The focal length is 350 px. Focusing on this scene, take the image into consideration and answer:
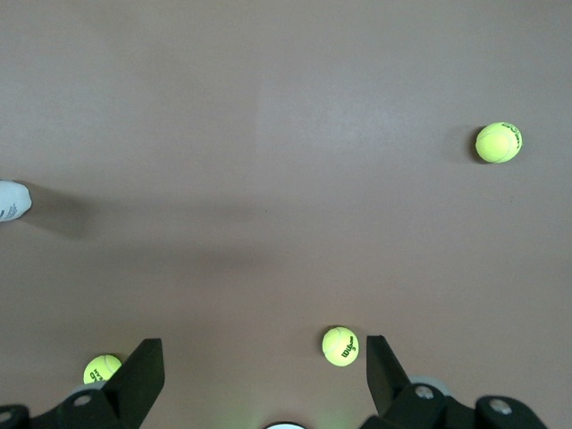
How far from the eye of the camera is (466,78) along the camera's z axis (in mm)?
595

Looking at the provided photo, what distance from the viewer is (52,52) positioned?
596 mm

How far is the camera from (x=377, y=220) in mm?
643

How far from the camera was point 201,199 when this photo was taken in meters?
0.640

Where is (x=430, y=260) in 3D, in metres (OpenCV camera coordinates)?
(0.270, 0.085, 0.654)

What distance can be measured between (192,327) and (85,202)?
12.40 inches

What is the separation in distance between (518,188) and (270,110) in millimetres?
473

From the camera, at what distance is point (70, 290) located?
676 mm

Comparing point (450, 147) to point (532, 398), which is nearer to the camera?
point (450, 147)

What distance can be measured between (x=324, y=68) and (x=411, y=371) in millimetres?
608

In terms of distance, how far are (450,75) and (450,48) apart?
44 mm

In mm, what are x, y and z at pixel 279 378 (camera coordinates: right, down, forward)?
(-18, 332, 703)

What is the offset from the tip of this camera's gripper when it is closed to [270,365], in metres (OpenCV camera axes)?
(-0.025, 0.244, 0.534)

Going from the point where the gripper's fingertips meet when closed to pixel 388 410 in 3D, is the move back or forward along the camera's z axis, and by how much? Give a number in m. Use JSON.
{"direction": "back", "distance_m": 0.068}

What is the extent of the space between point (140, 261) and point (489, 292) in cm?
67.5

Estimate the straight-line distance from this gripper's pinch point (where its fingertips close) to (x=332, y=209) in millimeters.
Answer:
491

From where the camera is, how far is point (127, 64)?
1.965 ft

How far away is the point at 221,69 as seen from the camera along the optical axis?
599mm

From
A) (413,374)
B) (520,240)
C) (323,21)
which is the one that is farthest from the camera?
(413,374)

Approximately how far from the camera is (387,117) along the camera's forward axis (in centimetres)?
61.0

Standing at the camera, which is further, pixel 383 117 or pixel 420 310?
pixel 420 310

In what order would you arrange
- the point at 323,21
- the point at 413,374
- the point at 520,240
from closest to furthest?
the point at 323,21, the point at 520,240, the point at 413,374

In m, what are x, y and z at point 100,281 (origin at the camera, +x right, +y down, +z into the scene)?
(-0.367, 0.127, 0.672)

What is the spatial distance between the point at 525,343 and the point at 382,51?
62.6 cm

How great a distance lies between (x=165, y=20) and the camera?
1.919ft

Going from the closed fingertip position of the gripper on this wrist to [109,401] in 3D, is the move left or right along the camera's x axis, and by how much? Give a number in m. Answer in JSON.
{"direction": "left", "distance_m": 0.048}

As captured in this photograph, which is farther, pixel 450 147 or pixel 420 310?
pixel 420 310
